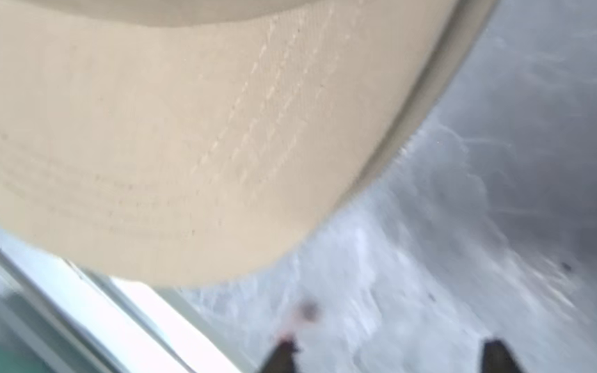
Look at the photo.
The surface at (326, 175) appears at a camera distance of 127 millimetres.
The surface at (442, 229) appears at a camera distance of 123 millimetres.
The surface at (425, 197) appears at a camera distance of 122 millimetres.
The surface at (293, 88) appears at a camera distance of 120 millimetres.
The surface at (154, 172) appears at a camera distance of 151 millimetres.
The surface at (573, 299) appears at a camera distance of 114 millimetres.
